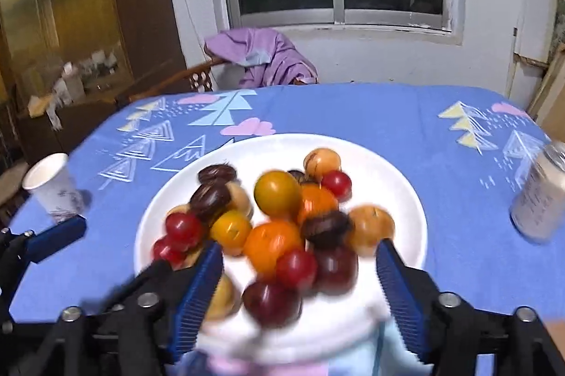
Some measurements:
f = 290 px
The physical width of the smooth red fruit located at (297, 265) comes out to 28 millimeters.
Comparing the purple garment with the white plate, the nearer to the camera is the white plate.
